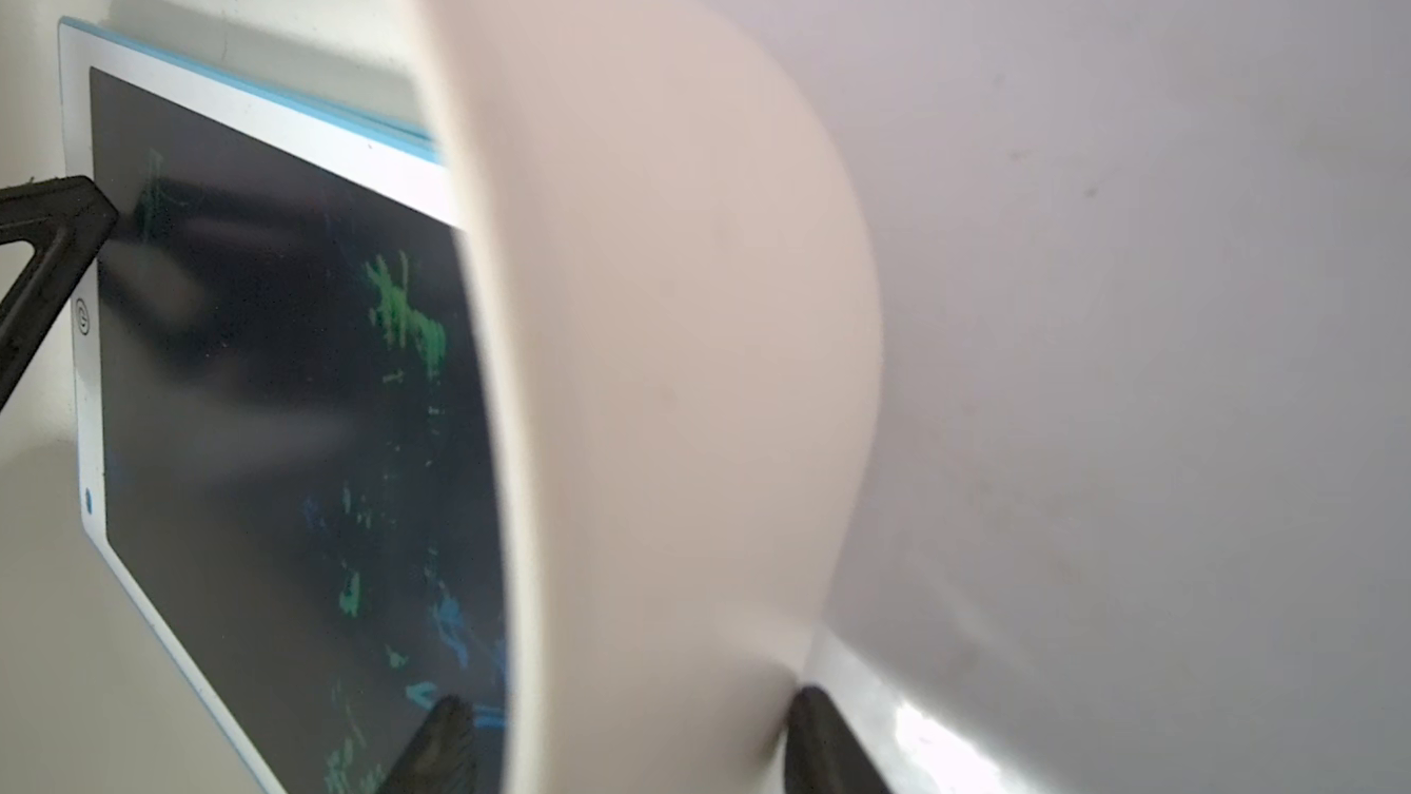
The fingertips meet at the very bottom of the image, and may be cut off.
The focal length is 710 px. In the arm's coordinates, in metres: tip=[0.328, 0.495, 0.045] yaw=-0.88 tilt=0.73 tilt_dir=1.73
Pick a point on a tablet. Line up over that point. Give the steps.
Tablet: pixel (280, 432)
Going straight down, the gripper lands at: (623, 752)
Error right in the image ≈ -0.111 m
Error up in the image ≈ 0.022 m
Image right, in the arm's axes = (cos(yaw), sin(yaw)) = (cos(-0.88), sin(-0.88)) = (0.637, -0.771)
Image up, in the arm's axes = (-sin(yaw), cos(yaw)) = (0.771, 0.637)
Move = error right × image right + error up × image up = -0.111 × (0.637, -0.771) + 0.022 × (0.771, 0.637) = (-0.054, 0.100) m
Goal = tip + move = (0.328, 0.495) + (-0.054, 0.100) = (0.274, 0.595) m
Distance to move = √((-0.054)² + 0.100²) = 0.114 m
Already lined up (within 0.02 m)? 0.114 ≥ 0.02, so no
